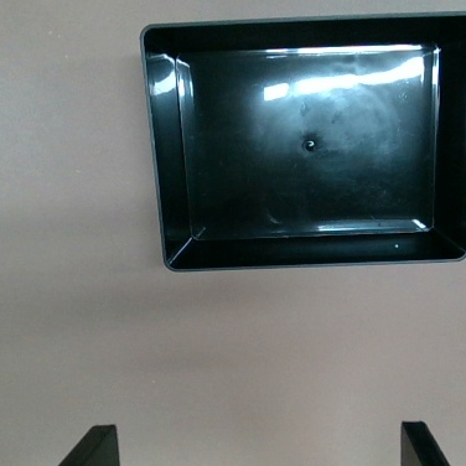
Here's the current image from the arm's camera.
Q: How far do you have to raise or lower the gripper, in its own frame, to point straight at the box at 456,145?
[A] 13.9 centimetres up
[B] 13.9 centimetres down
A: A
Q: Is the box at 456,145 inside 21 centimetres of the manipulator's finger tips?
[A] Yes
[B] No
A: B
